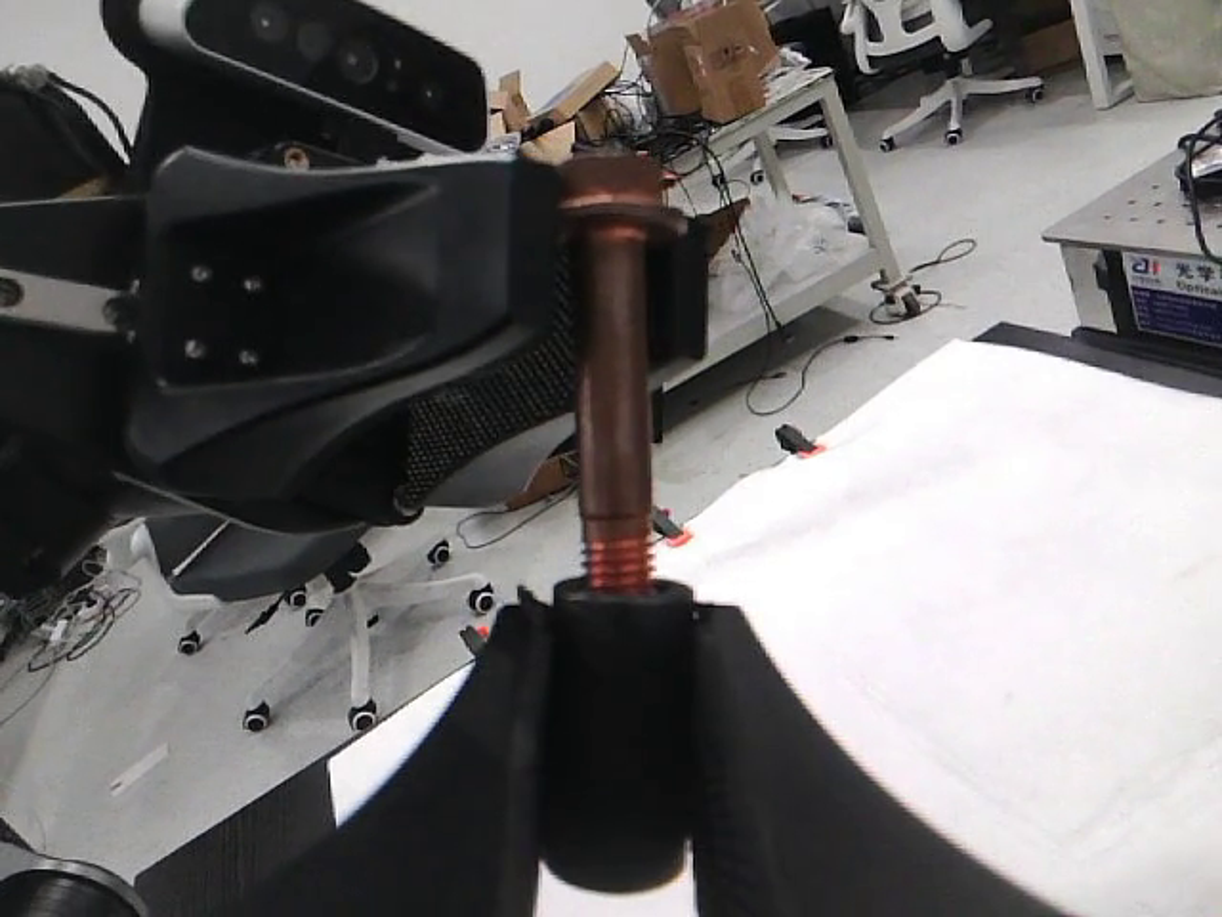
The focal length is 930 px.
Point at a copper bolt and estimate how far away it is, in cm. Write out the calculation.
Pixel: (613, 191)
Opposite edges: (618, 157), (645, 590)
Span in the image = √((645 − 618)² + (590 − 157)²) = 434 px
Physical span ≈ 5.3 cm
Depth = focal length × physical span ÷ span in the image = 930 × 5.3 ÷ 434 = 11.4 cm
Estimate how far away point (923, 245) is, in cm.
291.0
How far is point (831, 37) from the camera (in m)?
3.936
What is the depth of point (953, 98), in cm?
380.1
